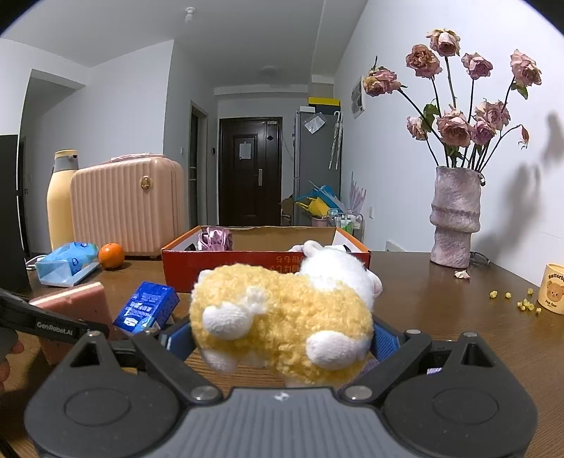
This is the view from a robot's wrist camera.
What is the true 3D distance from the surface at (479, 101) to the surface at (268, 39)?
Between the surface at (479, 101) and the surface at (268, 39), the distance is 2.90 m.
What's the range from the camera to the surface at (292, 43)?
The distance between the lens and the surface at (292, 43) is 2.47 m.
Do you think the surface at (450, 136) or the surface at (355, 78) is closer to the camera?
Comparing the surface at (450, 136) and the surface at (355, 78), the smaller distance from the camera belongs to the surface at (450, 136).
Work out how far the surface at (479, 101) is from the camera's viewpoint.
In this image, the depth of the surface at (479, 101) is roughly 0.56 m.
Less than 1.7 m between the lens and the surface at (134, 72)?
nope
